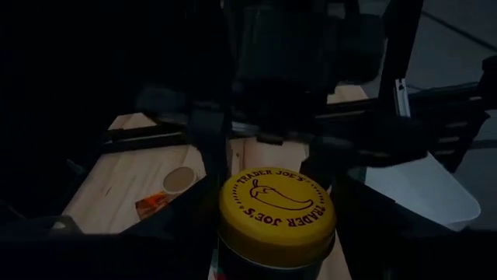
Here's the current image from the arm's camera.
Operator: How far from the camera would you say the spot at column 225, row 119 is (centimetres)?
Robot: It's roughly 16.8 centimetres from the lens.
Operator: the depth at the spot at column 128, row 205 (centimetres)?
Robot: About 51.9 centimetres from the camera.
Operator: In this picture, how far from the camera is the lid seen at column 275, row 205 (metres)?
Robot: It's roughly 0.089 metres from the lens.
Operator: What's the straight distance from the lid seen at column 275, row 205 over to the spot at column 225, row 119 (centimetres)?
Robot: Roughly 9.1 centimetres.
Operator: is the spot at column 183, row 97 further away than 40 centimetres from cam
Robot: nope
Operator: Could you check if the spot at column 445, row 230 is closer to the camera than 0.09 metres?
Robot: yep
